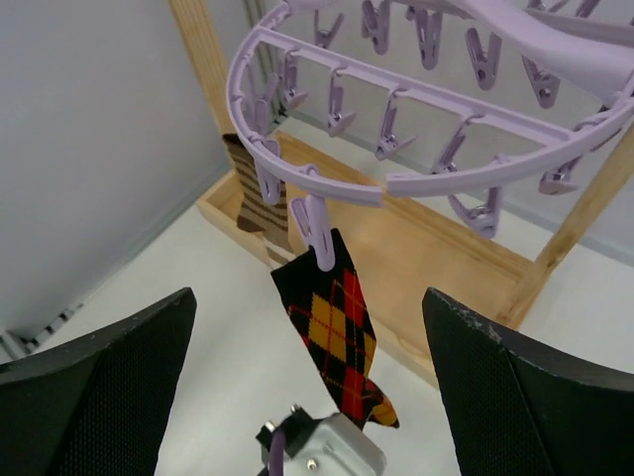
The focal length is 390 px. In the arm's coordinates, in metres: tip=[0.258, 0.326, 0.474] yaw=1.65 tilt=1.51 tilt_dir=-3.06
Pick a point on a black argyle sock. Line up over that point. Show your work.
Black argyle sock: at (337, 332)
Where the gripper would land: (348, 457)
Offset right in the picture ≈ 0.005 m (measured in the arm's xy plane; from this camera angle, the point appears left of the landing spot)
Offset up in the picture ≈ 0.051 m
Picture right, in the arm's axes = (cos(yaw), sin(yaw)) = (cos(1.65), sin(1.65)) = (-0.079, 0.997)
Picture up, in the arm's axes = (-sin(yaw), cos(yaw)) = (-0.997, -0.079)
Move = offset right × picture right + offset up × picture up = 0.005 × (-0.079, 0.997) + 0.051 × (-0.997, -0.079) = (-0.051, 0.001) m
Target = tip + move = (0.258, 0.326) + (-0.051, 0.001) = (0.207, 0.327) m
Length of the move = √((-0.051)² + 0.001²) = 0.051 m
Lined up before moving (within 0.02 m)? 0.051 ≥ 0.02, so no
